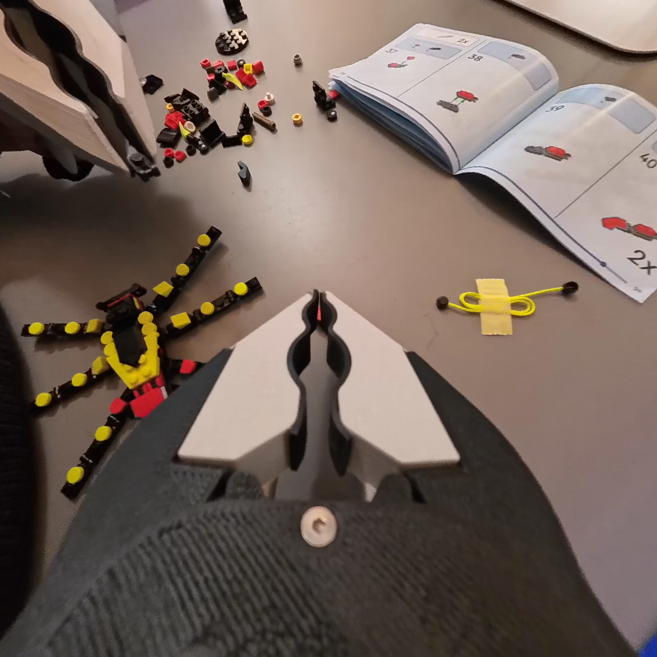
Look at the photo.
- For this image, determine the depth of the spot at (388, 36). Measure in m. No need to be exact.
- approximately 0.25 m
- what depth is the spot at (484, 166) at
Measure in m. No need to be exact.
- approximately 0.19 m
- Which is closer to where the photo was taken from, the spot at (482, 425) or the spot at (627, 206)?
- the spot at (482, 425)
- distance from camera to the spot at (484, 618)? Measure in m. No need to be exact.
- approximately 0.04 m
